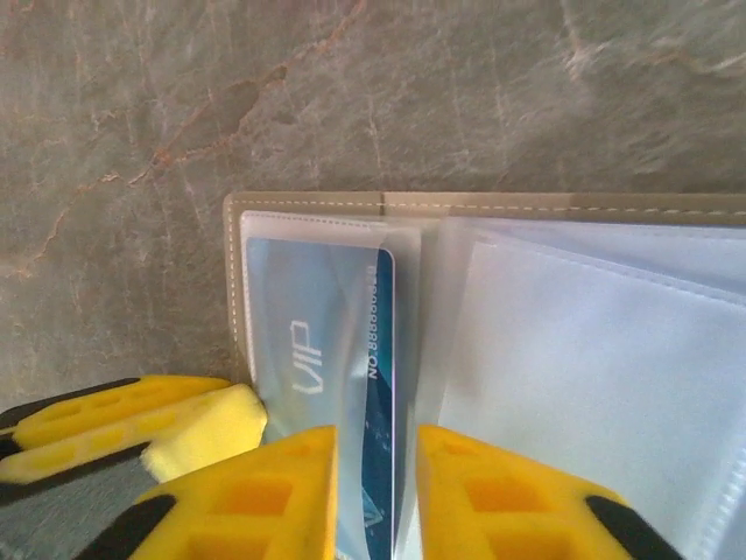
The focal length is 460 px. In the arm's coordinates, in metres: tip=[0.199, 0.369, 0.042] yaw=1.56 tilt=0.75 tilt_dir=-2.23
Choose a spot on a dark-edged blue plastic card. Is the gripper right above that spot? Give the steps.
Dark-edged blue plastic card: at (381, 385)
Spot straight below the gripper: (430, 419)
Gap right in the picture: about -0.010 m
Gap up in the picture: about 0.008 m
Picture right, in the arm's axes = (cos(yaw), sin(yaw)) = (cos(1.56), sin(1.56)) = (0.011, 1.000)
Picture up, in the arm's axes = (-sin(yaw), cos(yaw)) = (-1.000, 0.011)
Move = gap right * picture right + gap up * picture up = -0.010 * (0.011, 1.000) + 0.008 * (-1.000, 0.011) = (-0.008, -0.010) m
Goal = tip + move = (0.199, 0.369) + (-0.008, -0.010) = (0.191, 0.359) m
Length of the move = sqrt((-0.008)^2 + (-0.010)^2) = 0.013 m
Lined up (within 0.02 m)? 0.013 < 0.02, so yes
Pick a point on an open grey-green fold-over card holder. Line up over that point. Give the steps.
Open grey-green fold-over card holder: at (303, 201)
Spot straight below the gripper: (430, 419)
Gap right in the picture: about -0.044 m
Gap up in the picture: about 0.057 m
Picture right, in the arm's axes = (cos(yaw), sin(yaw)) = (cos(1.56), sin(1.56)) = (0.011, 1.000)
Picture up, in the arm's axes = (-sin(yaw), cos(yaw)) = (-1.000, 0.011)
Move = gap right * picture right + gap up * picture up = -0.044 * (0.011, 1.000) + 0.057 * (-1.000, 0.011) = (-0.057, -0.043) m
Goal = tip + move = (0.199, 0.369) + (-0.057, -0.043) = (0.142, 0.326) m
Length of the move = sqrt((-0.057)^2 + (-0.043)^2) = 0.071 m
Lined up before moving (within 0.02 m)? 0.071 >= 0.02, so no
